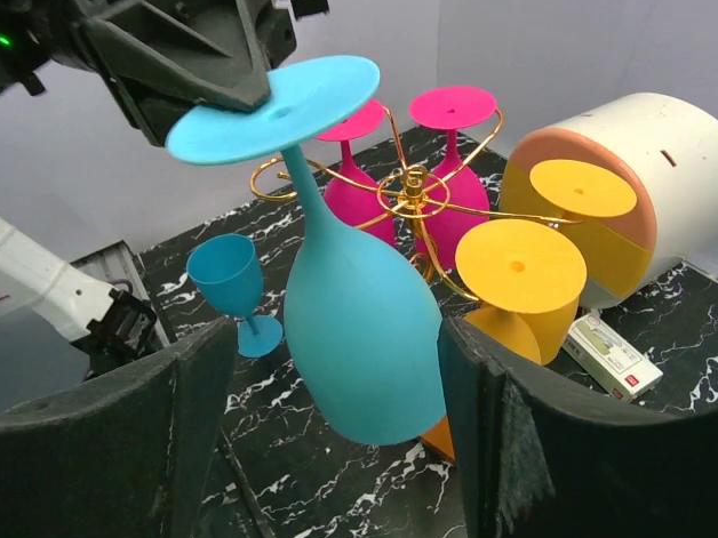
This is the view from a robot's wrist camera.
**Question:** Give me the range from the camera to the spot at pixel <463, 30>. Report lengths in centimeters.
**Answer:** I'd say 88.5 cm.

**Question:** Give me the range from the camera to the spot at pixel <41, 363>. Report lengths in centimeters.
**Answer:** I'd say 66.4 cm.

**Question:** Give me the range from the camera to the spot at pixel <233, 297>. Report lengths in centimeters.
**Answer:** I'd say 53.8 cm.

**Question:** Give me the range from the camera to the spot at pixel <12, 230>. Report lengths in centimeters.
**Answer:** I'd say 46.2 cm.

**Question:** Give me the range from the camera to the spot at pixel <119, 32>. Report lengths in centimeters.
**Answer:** I'd say 17.3 cm.

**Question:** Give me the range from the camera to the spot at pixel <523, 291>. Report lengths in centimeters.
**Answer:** I'd say 25.0 cm.

